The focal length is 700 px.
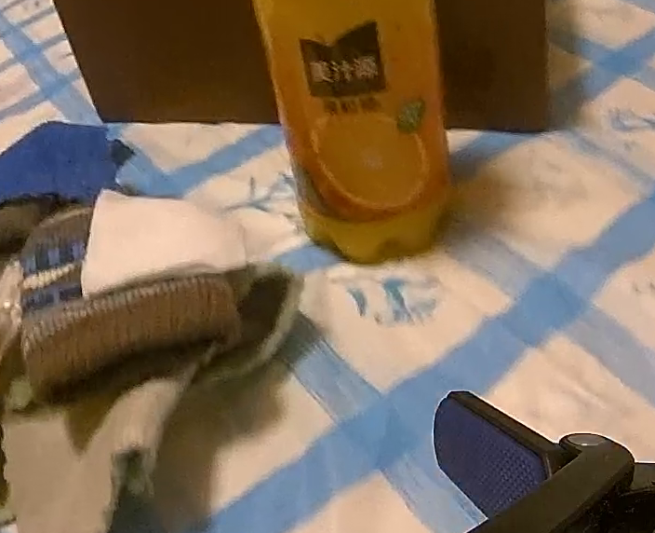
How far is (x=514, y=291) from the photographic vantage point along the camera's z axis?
338mm

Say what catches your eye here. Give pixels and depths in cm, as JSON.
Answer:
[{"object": "grey cloth", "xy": [100, 471], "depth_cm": 25.4}]

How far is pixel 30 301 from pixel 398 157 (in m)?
0.18

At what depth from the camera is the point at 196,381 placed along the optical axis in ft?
0.97

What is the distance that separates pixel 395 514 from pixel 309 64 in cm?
19.3

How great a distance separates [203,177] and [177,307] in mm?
192

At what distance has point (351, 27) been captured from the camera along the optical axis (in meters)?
0.28

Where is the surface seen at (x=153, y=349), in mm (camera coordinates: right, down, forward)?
(-68, 33, 267)

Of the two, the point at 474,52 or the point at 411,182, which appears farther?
the point at 474,52

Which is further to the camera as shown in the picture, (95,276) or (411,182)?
(411,182)

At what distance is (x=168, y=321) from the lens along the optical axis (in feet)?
0.87

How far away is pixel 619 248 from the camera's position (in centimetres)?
34.4

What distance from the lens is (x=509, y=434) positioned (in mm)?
121

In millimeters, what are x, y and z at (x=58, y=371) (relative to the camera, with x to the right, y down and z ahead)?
(-105, 42, 257)

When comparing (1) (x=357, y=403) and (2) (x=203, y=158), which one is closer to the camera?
(1) (x=357, y=403)

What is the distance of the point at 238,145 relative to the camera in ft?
1.53

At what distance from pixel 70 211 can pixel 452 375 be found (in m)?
0.21

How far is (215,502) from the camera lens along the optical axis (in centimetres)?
27.6
